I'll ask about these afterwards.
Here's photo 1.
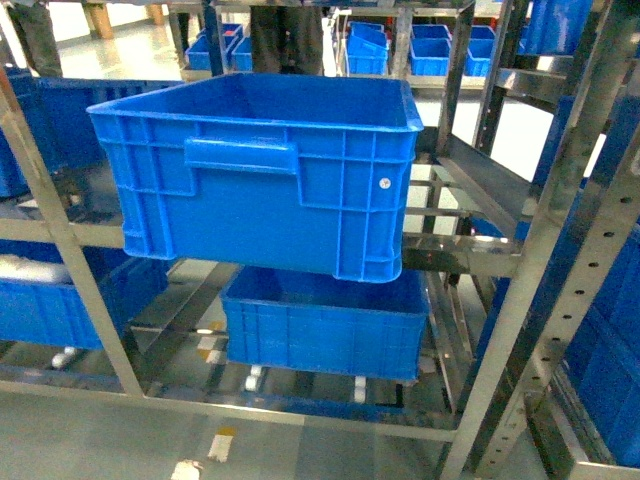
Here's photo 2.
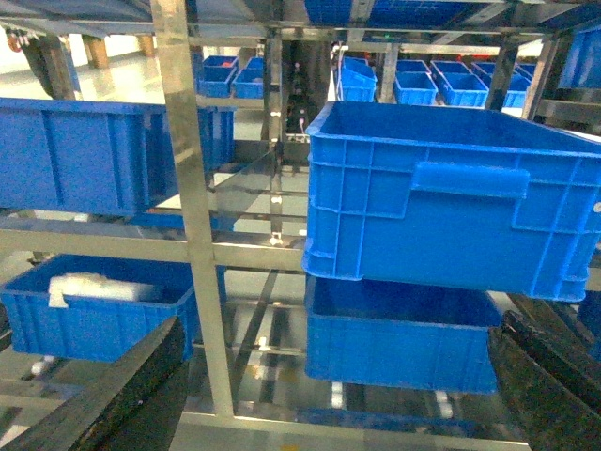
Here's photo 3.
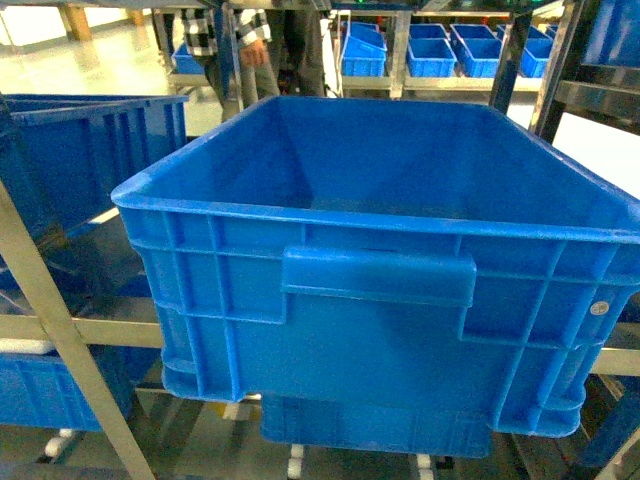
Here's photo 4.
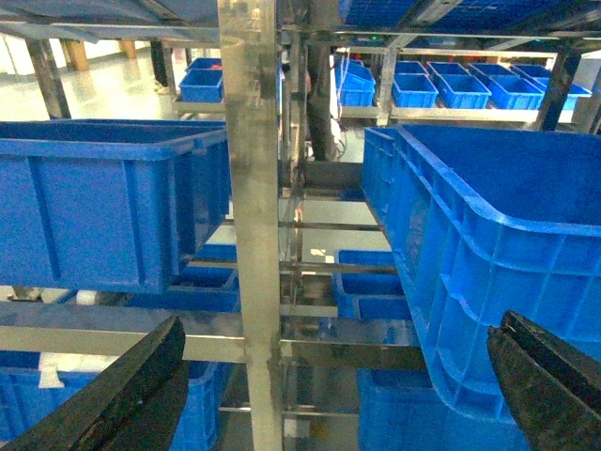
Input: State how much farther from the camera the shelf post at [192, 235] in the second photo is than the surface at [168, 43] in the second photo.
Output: 4.6 inches
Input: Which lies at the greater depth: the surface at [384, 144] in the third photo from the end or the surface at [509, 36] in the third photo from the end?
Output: The surface at [509, 36] in the third photo from the end
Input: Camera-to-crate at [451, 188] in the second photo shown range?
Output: 14.8 inches
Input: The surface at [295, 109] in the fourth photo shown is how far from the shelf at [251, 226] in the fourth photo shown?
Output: 29.4 inches
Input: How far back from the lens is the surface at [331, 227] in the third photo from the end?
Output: 16.9 inches
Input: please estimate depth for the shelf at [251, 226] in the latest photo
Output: 13.0 inches
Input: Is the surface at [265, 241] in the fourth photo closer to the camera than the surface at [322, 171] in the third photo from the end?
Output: Yes
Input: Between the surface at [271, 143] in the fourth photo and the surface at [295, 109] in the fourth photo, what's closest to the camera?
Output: The surface at [271, 143] in the fourth photo
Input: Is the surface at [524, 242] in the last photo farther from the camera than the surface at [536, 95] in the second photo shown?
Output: No
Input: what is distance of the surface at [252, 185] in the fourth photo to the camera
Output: 12.4 inches
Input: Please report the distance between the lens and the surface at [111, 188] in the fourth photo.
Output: 16.1 inches
